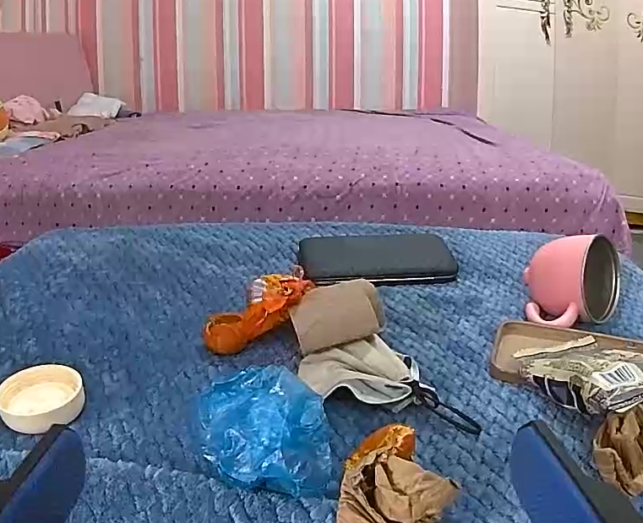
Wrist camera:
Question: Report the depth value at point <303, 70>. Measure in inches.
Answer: 115.7 in

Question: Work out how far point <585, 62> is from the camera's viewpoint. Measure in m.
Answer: 2.288 m

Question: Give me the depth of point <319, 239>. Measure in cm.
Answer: 54.1 cm

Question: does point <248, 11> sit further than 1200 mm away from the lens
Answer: yes

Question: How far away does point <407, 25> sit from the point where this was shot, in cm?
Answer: 282.8 cm

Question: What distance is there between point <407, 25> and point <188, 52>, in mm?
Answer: 1305 mm

